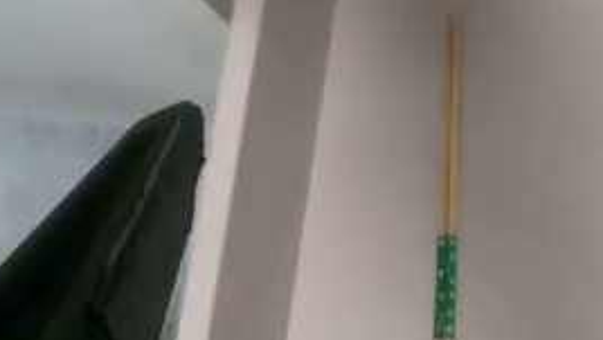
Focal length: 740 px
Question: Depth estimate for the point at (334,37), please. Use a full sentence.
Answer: From the lens, the point at (334,37) is about 0.575 metres away.

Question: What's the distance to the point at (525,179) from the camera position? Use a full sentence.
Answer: The distance between the camera and the point at (525,179) comes out to 0.550 metres.

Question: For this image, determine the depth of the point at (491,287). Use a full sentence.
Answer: The point at (491,287) has a depth from the camera of 0.541 metres.

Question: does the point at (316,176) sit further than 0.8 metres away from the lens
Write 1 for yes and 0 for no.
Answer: 0

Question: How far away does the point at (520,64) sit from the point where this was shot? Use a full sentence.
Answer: Measured from the camera, the point at (520,64) is 0.559 metres away.

